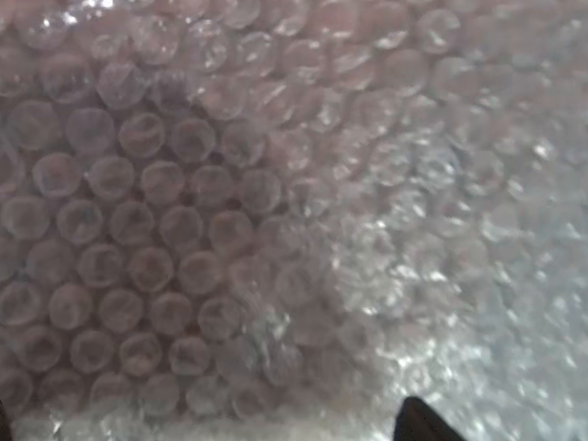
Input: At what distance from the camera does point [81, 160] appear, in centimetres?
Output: about 9.4 cm
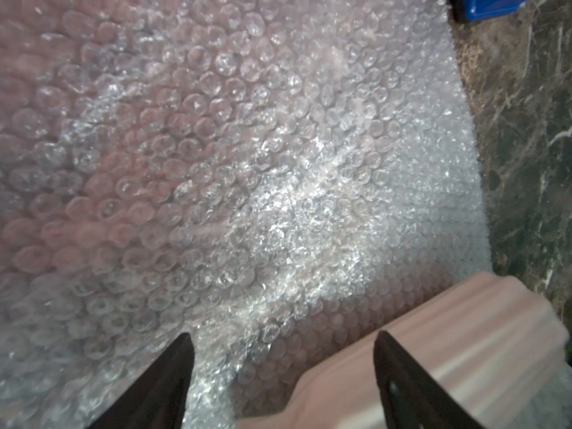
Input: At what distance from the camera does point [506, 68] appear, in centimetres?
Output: about 19.5 cm
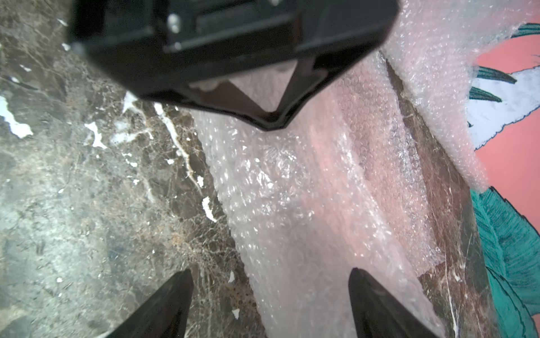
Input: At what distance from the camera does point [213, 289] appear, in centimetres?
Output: about 15.4 cm
